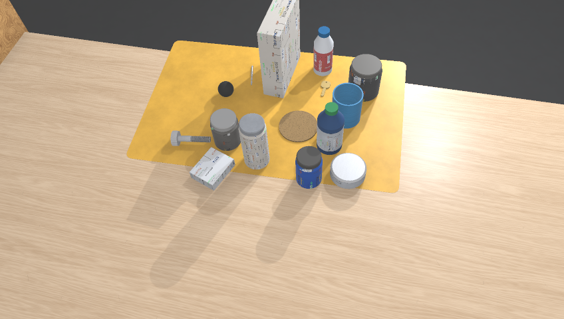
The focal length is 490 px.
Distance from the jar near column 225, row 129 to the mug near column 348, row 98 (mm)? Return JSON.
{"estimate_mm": 337}
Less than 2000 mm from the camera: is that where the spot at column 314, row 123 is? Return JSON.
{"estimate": true}
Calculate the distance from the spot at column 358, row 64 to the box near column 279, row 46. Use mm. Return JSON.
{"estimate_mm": 214}
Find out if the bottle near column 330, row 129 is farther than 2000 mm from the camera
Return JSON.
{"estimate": false}
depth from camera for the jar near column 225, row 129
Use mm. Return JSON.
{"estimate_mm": 1165}
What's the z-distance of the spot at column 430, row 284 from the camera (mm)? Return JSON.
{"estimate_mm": 1026}
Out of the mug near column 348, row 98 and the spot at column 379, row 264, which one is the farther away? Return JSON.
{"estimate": "mug near column 348, row 98"}
